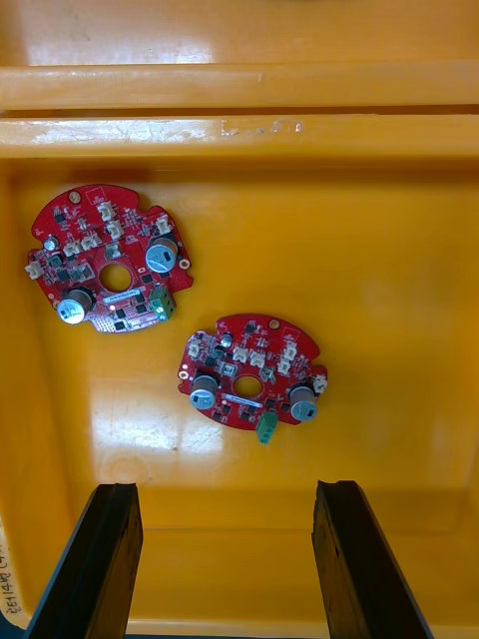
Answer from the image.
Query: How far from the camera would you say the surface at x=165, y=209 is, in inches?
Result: 8.9 inches
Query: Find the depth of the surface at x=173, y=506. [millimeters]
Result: 303 millimeters
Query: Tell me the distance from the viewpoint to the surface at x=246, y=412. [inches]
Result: 10.4 inches
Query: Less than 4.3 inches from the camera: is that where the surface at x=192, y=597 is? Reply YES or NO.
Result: NO
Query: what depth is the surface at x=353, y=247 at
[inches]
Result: 9.1 inches
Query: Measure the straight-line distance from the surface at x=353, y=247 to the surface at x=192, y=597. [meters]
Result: 0.260 meters
